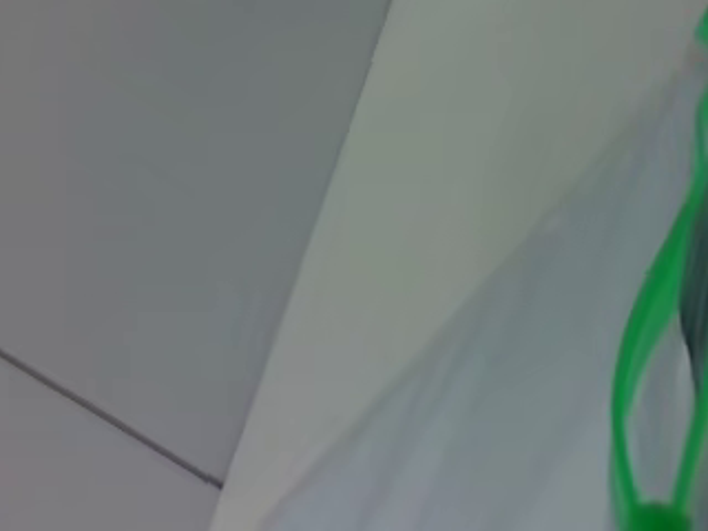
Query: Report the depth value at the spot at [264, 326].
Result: 0.631 m
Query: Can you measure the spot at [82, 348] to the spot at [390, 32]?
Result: 0.277 m
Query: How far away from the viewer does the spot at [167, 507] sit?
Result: 0.565 m
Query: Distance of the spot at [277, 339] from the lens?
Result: 0.630 m
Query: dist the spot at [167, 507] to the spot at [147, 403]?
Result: 0.044 m
